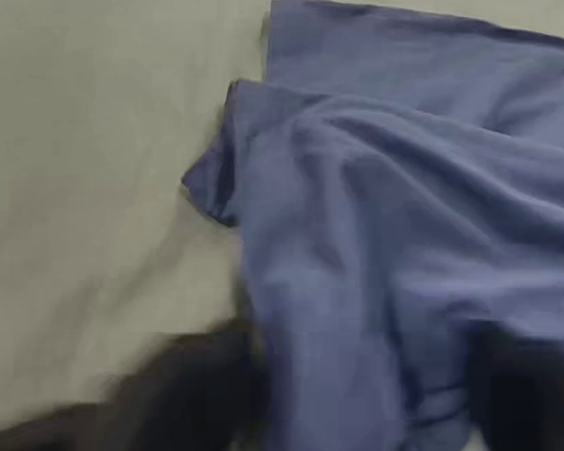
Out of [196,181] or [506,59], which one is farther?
[506,59]

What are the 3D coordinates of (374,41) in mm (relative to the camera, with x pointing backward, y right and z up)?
(-230, 58, 120)

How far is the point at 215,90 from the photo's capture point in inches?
7.90

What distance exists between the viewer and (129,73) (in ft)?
0.696

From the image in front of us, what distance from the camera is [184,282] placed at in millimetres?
138

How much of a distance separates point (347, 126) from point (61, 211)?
0.444ft

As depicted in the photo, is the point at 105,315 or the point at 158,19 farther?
the point at 158,19

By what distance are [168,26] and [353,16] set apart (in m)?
0.133

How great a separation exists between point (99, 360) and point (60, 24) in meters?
0.266

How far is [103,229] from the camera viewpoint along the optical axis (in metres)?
0.150

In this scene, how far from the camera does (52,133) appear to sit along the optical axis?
0.597 ft

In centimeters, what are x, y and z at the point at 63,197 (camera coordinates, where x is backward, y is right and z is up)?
(-15.9, -9.8, 0.9)

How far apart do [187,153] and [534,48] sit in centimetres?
26.4

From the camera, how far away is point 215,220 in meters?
0.153

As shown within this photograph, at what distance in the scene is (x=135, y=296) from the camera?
0.135 metres

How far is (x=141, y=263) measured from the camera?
0.142m

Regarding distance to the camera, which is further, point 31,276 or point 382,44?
point 382,44

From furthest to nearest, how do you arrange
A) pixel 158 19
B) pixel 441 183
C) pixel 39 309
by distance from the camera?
pixel 158 19 > pixel 441 183 > pixel 39 309

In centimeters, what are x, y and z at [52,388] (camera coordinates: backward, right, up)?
(-11.4, -7.9, -5.7)

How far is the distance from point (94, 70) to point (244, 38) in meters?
0.100

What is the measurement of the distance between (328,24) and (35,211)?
20.9cm

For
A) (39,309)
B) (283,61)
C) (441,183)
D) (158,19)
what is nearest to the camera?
(39,309)

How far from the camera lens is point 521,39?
23.7 centimetres
